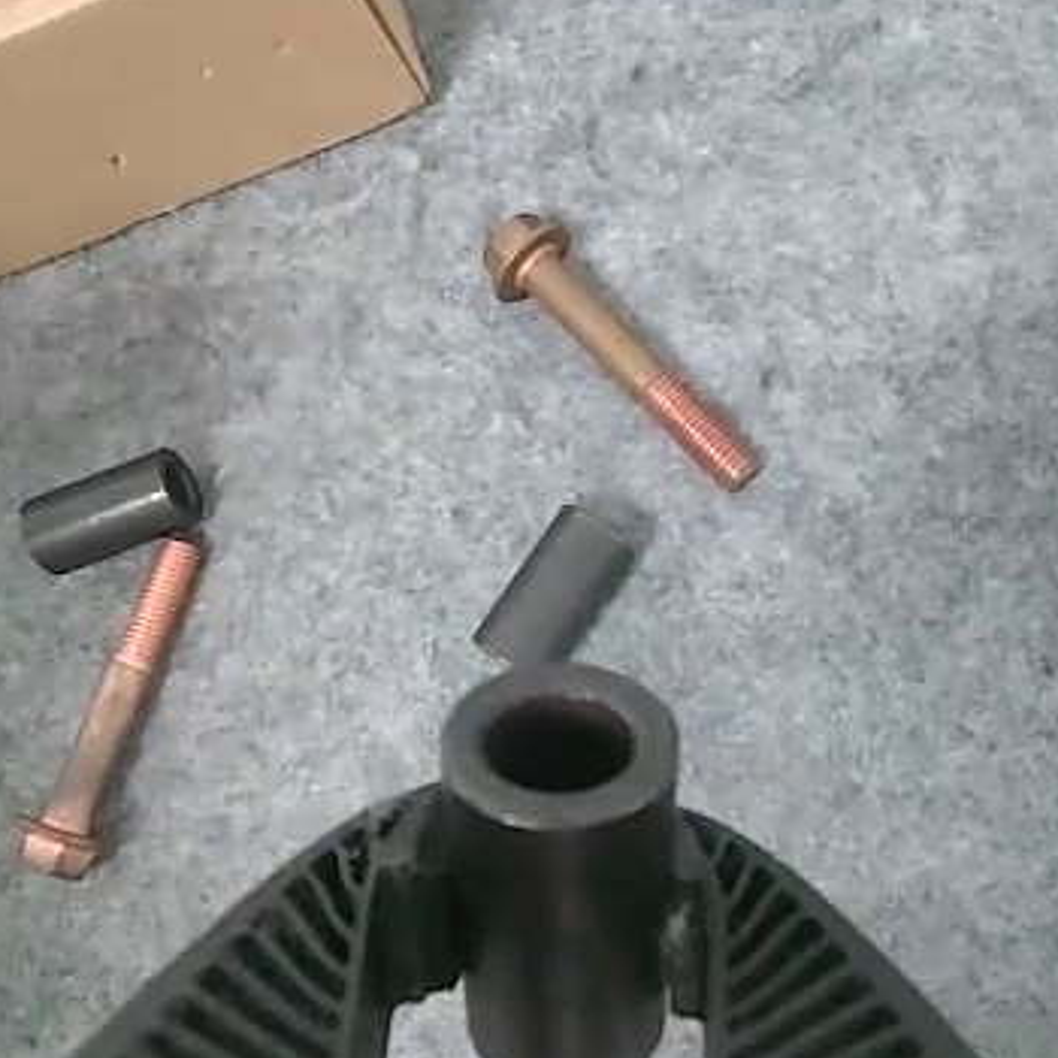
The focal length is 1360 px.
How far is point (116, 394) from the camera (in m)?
0.315
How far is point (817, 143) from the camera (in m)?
0.295
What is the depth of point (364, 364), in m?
0.305
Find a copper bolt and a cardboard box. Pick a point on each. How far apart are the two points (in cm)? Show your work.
Copper bolt: at (527, 249), depth ≈ 28.6 cm
Cardboard box: at (37, 107), depth ≈ 27.6 cm
Offset across the image ≈ 10.1 cm
Depth offset = 28.6 - 27.6 = 1.0 cm
Total distance = √(offset across the image² + depth offset²) = √(10.1² + 1.0²) = 10.1 cm
